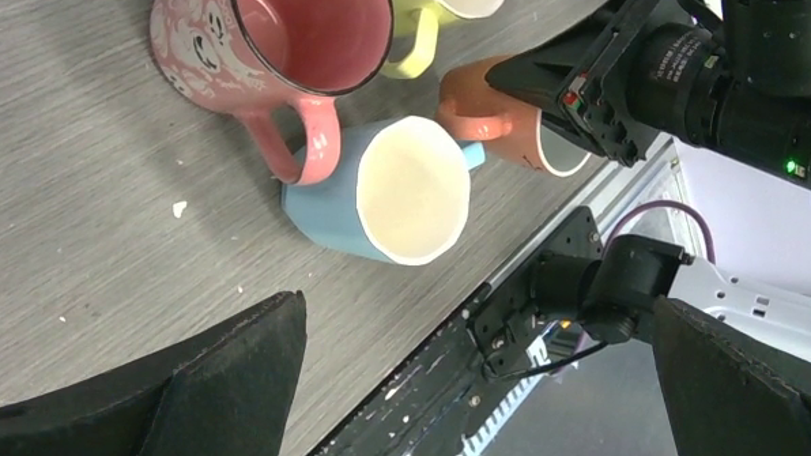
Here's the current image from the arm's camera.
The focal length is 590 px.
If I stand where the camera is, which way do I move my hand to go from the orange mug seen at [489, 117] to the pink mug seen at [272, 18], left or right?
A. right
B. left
B. left
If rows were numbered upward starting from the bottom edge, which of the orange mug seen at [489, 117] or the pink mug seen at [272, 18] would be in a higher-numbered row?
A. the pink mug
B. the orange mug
A. the pink mug
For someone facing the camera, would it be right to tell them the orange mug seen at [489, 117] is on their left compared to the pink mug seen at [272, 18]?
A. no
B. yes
B. yes
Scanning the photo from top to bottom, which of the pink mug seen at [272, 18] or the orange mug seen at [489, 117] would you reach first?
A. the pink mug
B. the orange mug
A. the pink mug
